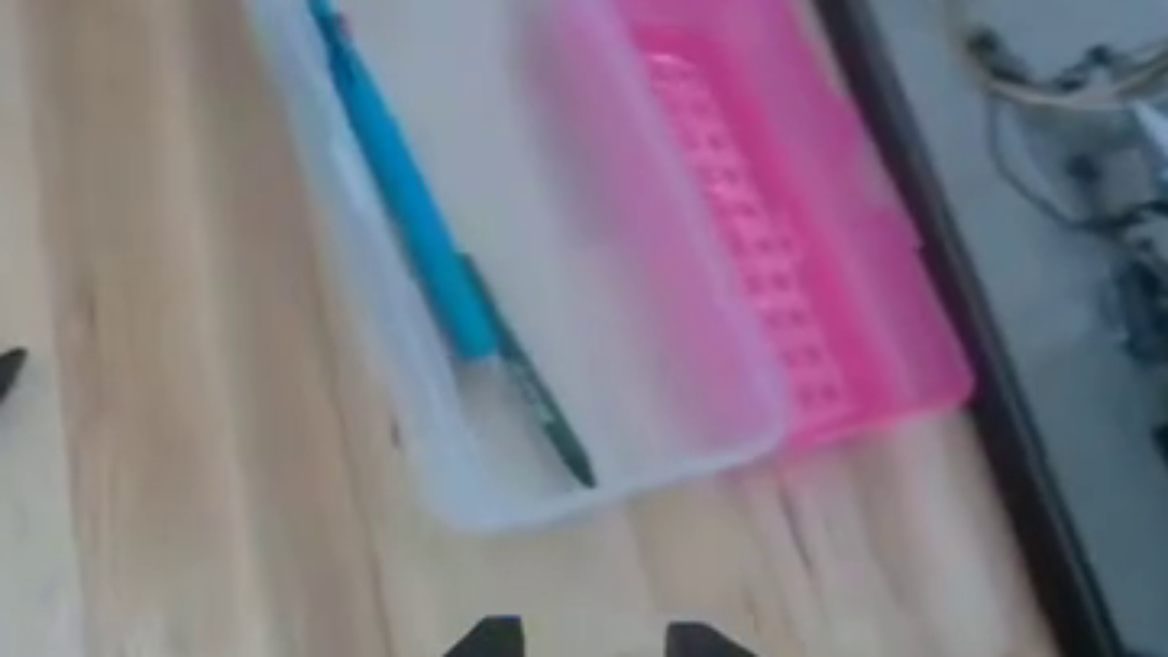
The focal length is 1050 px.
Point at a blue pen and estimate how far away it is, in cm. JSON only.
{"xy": [406, 192], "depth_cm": 33.1}
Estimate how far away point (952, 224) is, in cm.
51.9
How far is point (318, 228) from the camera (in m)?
0.325
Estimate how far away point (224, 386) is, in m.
0.288
